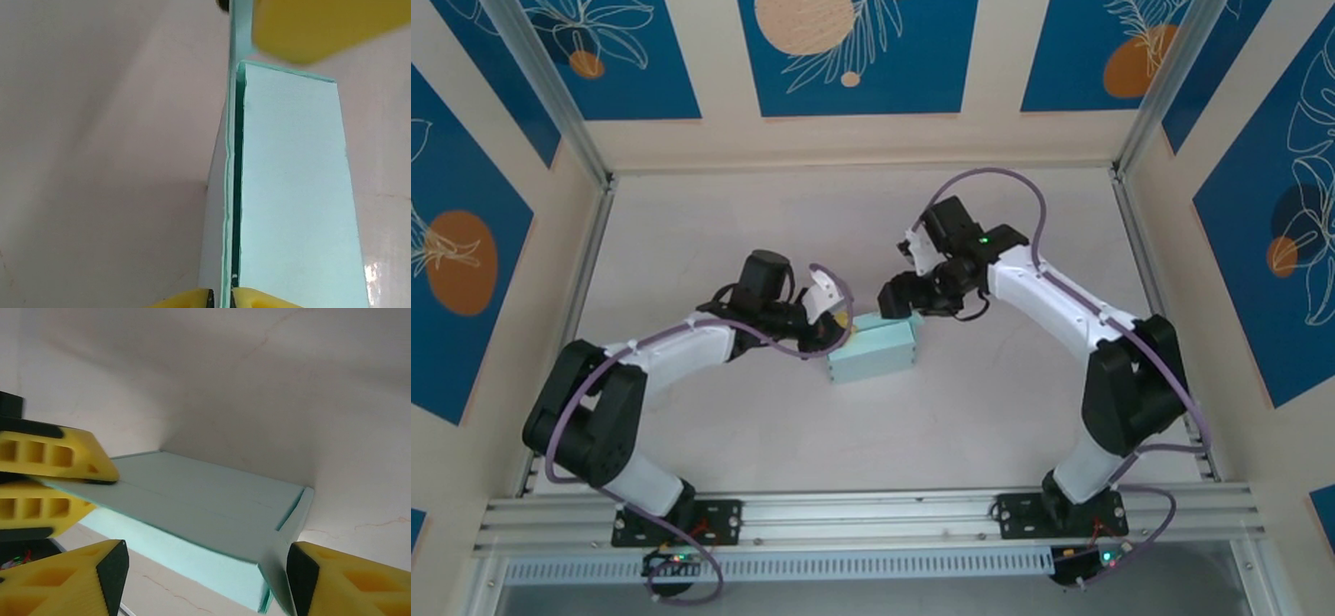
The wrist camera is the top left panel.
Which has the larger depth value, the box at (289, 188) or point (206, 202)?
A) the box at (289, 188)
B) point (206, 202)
B) point (206, 202)
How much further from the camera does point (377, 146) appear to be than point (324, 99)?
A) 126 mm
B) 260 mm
A) 126 mm
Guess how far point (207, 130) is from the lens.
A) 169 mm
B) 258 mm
B) 258 mm
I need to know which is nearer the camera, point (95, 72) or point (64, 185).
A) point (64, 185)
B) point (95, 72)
A) point (64, 185)
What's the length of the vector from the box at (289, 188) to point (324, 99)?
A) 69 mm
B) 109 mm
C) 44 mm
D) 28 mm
C) 44 mm
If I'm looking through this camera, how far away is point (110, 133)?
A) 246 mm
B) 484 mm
A) 246 mm
